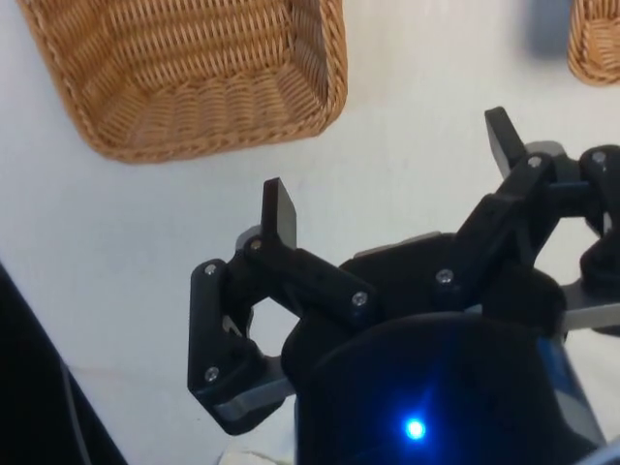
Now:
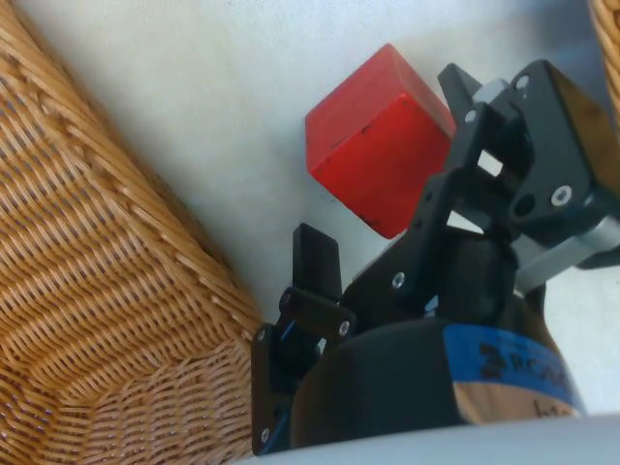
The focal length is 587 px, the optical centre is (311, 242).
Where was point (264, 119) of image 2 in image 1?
out of view
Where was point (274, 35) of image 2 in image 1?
out of view
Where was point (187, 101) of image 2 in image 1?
out of view
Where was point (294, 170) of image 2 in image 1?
out of view
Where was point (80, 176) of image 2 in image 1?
out of view
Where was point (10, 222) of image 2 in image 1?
out of view
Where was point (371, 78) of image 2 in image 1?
out of view
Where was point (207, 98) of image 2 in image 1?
out of view
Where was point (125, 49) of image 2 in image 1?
out of view
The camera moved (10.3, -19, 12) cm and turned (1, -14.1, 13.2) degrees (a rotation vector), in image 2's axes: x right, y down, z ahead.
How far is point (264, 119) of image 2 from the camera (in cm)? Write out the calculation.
In image 1: out of view, so can't triangulate
Depth: about 26.7 cm
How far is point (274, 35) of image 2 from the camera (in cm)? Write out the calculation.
In image 1: out of view, so can't triangulate
Depth: about 24.4 cm
